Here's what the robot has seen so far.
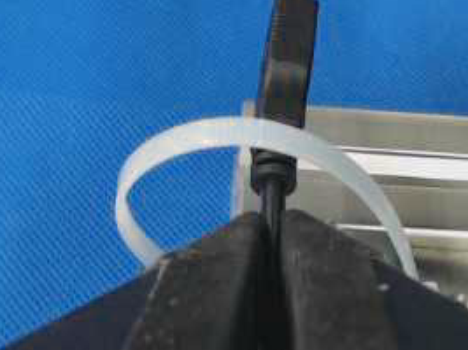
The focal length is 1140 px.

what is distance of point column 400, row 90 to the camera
About 0.268 metres.

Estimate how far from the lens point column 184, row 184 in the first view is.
About 0.247 metres.

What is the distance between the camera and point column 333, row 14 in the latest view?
About 0.281 metres.

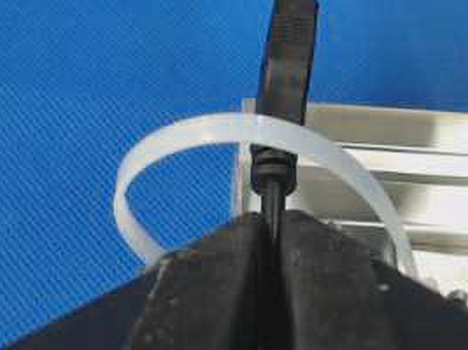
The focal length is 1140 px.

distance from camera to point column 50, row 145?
About 0.250 metres.

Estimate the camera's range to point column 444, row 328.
About 0.105 metres.

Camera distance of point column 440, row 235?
About 0.212 metres.

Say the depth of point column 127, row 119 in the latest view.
About 0.256 metres.

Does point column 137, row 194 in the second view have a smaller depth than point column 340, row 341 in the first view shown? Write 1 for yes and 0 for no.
0

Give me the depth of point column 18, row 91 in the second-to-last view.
About 0.259 metres.

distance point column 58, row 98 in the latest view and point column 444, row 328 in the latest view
About 0.167 metres.

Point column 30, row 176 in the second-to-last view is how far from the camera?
About 0.245 metres.

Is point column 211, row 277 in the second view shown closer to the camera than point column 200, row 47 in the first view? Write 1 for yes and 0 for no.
1

